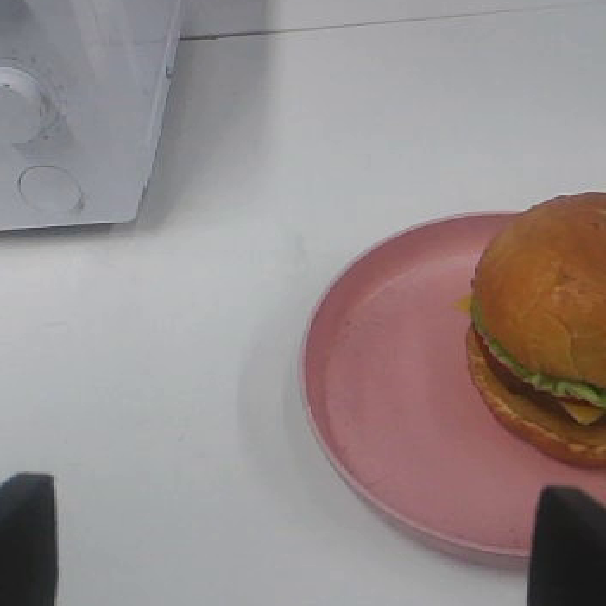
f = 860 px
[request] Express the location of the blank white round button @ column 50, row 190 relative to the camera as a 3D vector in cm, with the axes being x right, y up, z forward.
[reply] (-15.0, 7.4, 51.5)
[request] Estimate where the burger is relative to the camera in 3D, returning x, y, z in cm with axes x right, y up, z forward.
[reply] (11.9, -0.6, 34.2)
